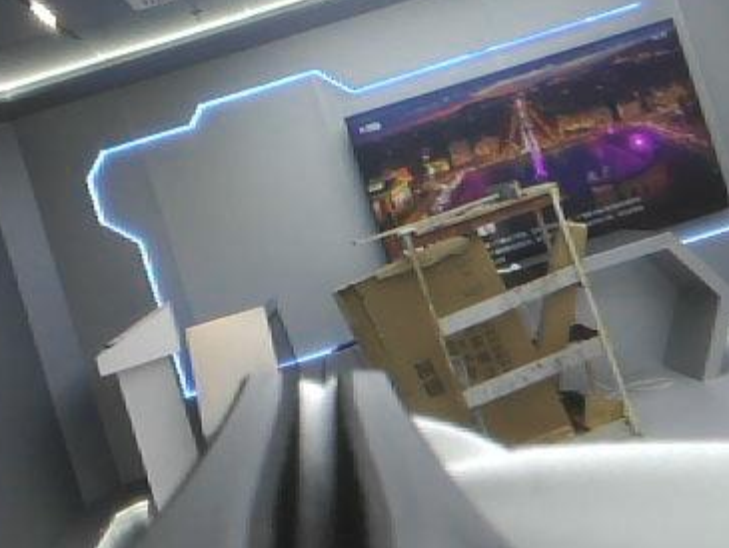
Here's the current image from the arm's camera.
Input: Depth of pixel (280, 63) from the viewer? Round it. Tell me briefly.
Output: In camera coordinates, pixel (280, 63) has a depth of 4.0 m.
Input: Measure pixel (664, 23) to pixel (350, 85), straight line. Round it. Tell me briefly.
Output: Straight-line distance, pixel (664, 23) to pixel (350, 85): 1.3 m.
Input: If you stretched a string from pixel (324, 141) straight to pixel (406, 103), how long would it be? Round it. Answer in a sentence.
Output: The direct distance between pixel (324, 141) and pixel (406, 103) works out to 0.4 m.
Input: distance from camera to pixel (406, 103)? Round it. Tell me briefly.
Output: By my estimate, pixel (406, 103) is 4.0 m from the camera.
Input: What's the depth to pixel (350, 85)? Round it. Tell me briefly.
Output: The depth of pixel (350, 85) is 4.0 m.
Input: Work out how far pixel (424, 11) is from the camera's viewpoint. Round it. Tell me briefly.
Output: By my estimate, pixel (424, 11) is 4.0 m from the camera.
